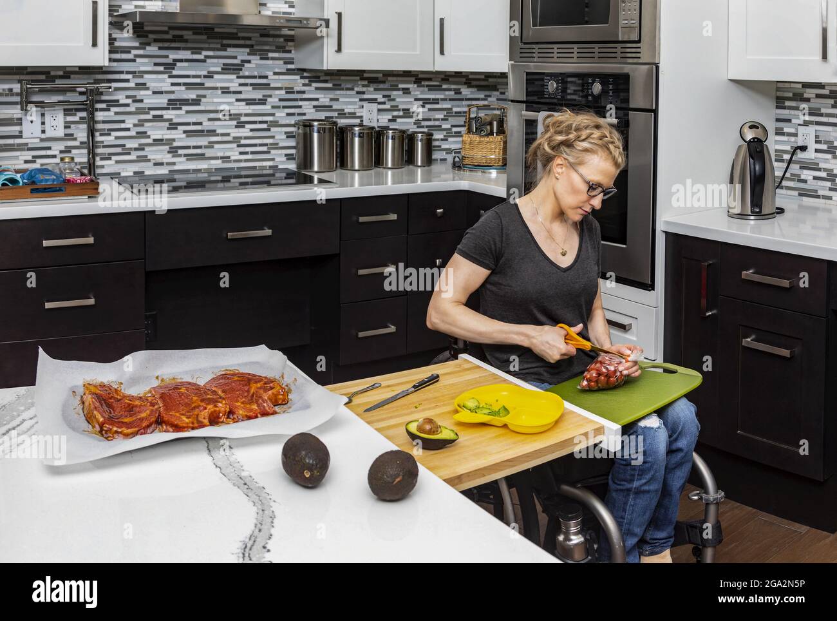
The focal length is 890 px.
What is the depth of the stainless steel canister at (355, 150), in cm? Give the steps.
Endpoints: (358, 124), (358, 171)
Actual span ≈ 20.6 cm
Span in pixels = 171 − 124 = 47 px
Distance = focal length × actual span ÷ span in pixels = 890 × 20.6 ÷ 47 = 390.1 cm
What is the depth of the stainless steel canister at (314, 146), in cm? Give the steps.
Endpoints: (317, 119), (317, 172)
Actual span ≈ 23.1 cm
Span in pixels = 172 − 119 = 53 px
Distance = focal length × actual span ÷ span in pixels = 890 × 23.1 ÷ 53 = 387.9 cm
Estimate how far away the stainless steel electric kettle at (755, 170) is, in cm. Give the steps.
Endpoints: (753, 120), (751, 219)
Actual span ≈ 32.6 cm
Span in pixels = √((753 − 751)² + (219 − 120)²) = 99 px
Distance = focal length × actual span ÷ span in pixels = 890 × 32.6 ÷ 99 = 293.1 cm
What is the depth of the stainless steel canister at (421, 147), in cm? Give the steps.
Endpoints: (419, 131), (419, 167)
Actual span ≈ 16.4 cm
Span in pixels = 167 − 131 = 36 px
Distance = focal length × actual span ÷ span in pixels = 890 × 16.4 ÷ 36 = 405.4 cm
